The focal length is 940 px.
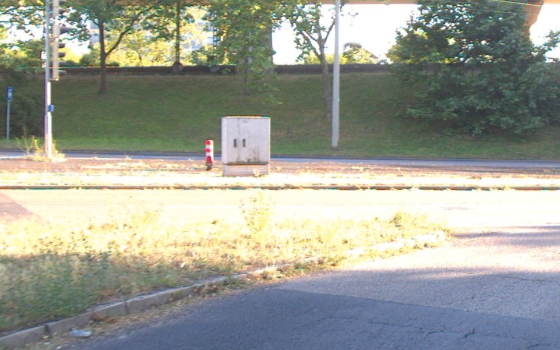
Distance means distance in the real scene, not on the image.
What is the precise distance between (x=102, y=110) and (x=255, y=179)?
113 feet

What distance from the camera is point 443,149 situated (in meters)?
49.8

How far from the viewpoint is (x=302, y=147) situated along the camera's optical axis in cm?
4910

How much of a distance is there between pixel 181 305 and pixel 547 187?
18.1m

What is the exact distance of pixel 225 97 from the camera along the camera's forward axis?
58772 millimetres

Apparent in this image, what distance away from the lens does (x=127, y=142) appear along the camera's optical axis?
48086 mm

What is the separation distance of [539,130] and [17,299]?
48436mm

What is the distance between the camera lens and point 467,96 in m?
50.7

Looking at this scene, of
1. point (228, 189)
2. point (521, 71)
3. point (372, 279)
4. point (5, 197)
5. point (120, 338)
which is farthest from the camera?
point (521, 71)

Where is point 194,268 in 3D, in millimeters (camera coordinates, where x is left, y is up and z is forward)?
(858, -893, 9615)

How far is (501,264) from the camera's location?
1161 cm

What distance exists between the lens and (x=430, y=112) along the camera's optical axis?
2037 inches

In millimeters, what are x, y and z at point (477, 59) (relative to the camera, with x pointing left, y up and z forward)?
(-12140, 6765, 56910)

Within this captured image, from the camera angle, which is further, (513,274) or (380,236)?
(380,236)

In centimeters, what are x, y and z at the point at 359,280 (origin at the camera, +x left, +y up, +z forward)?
(-85, -107, 1004)

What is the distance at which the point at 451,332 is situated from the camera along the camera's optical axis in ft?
24.8

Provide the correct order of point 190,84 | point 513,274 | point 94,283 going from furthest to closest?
point 190,84 > point 513,274 > point 94,283

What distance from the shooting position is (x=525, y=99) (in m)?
51.4

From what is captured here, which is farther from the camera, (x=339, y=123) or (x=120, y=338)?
(x=339, y=123)

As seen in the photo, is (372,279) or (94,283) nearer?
(94,283)

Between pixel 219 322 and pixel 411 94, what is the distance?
2018 inches

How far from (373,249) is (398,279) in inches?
70.0

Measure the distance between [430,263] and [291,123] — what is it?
139 feet
